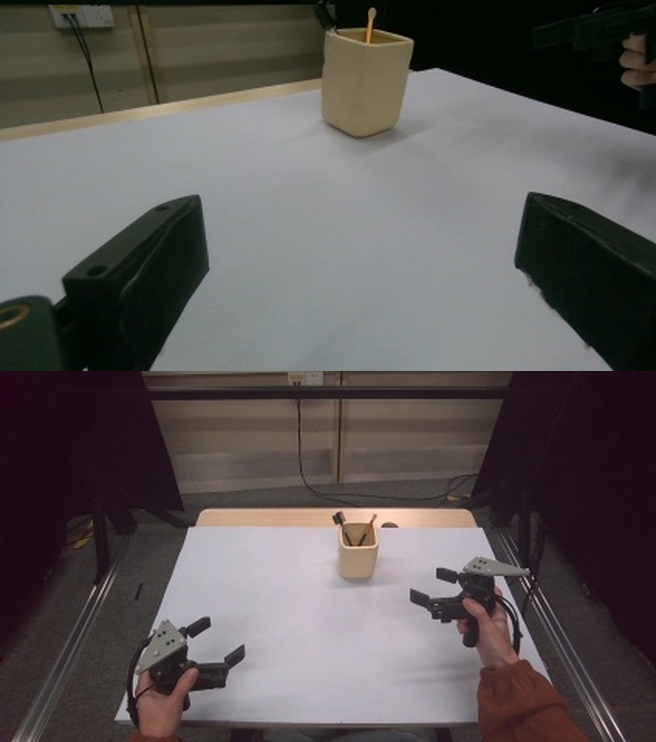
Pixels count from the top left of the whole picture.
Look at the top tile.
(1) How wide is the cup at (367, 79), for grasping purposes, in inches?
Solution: 4
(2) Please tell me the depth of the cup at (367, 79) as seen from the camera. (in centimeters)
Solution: 36
